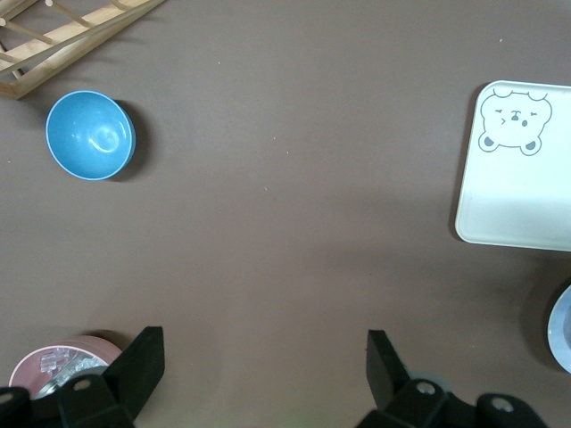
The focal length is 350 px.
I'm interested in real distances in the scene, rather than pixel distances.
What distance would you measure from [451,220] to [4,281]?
2.648 ft

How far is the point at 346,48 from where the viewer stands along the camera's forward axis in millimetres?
548

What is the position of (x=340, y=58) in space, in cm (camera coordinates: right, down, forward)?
(8.3, -25.5, 55.1)

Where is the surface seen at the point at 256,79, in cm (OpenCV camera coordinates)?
(-5.2, -22.4, 55.8)

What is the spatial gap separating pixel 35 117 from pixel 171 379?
1.719 feet

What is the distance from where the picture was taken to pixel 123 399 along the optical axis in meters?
0.12

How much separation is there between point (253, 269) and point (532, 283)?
0.50 m

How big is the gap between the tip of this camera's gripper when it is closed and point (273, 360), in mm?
523

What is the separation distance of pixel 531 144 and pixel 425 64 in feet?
0.73

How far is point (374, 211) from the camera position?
1.949 ft

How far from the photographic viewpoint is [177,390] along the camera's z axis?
65.9cm

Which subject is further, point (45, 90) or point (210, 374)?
point (210, 374)

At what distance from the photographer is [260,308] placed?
628mm

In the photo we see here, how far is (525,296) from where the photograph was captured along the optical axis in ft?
2.03

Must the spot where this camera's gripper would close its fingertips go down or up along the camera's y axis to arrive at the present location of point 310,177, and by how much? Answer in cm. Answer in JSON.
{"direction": "up", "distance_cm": 13.0}

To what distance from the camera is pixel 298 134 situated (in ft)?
1.88

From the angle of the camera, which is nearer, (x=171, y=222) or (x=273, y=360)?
(x=171, y=222)

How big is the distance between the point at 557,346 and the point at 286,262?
0.50m

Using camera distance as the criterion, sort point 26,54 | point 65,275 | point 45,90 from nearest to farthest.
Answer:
1. point 26,54
2. point 45,90
3. point 65,275

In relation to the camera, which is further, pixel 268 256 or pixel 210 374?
pixel 210 374

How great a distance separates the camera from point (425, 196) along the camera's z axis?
588 mm

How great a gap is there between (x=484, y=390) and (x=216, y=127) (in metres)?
0.69

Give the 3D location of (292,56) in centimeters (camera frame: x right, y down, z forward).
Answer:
(0.6, -25.8, 55.1)

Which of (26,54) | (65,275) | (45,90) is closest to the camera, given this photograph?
(26,54)

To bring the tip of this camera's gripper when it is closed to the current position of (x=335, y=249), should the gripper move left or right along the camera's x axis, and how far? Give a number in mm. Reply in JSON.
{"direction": "right", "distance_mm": 94}

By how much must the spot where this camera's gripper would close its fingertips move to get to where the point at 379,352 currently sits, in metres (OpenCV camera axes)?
(0.045, -0.012, -0.035)

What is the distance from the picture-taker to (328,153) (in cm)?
57.8
